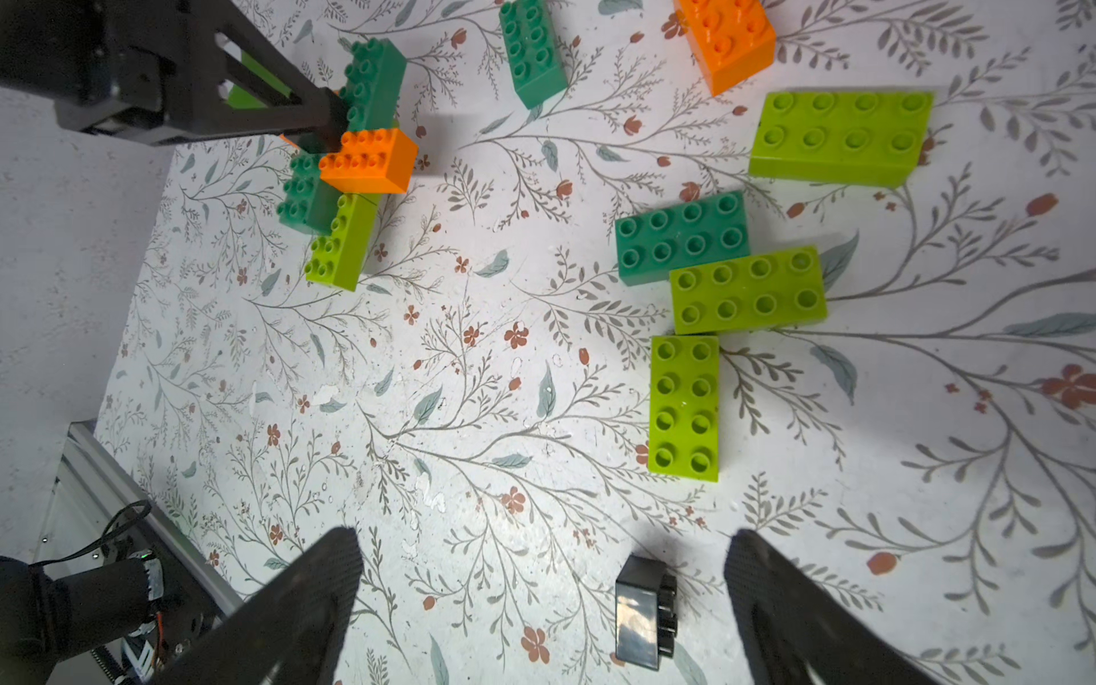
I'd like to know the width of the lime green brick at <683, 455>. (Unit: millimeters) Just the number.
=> 31
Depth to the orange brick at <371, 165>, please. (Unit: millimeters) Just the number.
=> 243
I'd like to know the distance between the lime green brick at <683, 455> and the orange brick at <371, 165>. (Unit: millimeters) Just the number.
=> 242
